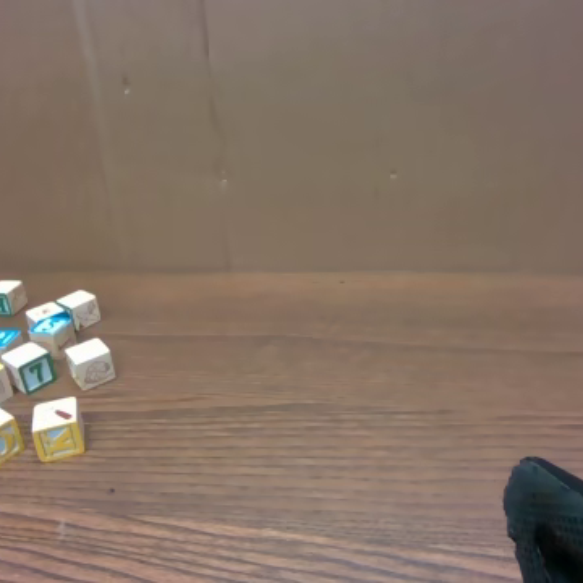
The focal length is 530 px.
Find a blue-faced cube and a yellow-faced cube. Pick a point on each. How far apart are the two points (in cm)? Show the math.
Blue-faced cube: pixel (28, 363), depth ~ 43.9 cm
Yellow-faced cube: pixel (57, 415), depth ~ 37.0 cm
Gap across the image ~ 5.7 cm
Depth gap = 43.9 - 37.0 = 6.9 cm
Total distance = sqrt(gap across the image**2 + depth gap**2) = sqrt(5.7**2 + 6.9**2) = 8.9 cm
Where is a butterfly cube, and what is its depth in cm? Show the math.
Position in the image: (89, 358)
Opposite edges: (83, 342), (98, 385)
Size in the image = sqrt((98 - 83)**2 + (385 - 342)**2) = 46 px
Physical size ~ 3.9 cm
Depth = focal length * physical size / size in the image = 530 * 3.9 / 46 = 44.9 cm
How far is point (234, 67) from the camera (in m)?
0.56
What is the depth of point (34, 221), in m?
0.69
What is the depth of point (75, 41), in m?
0.58
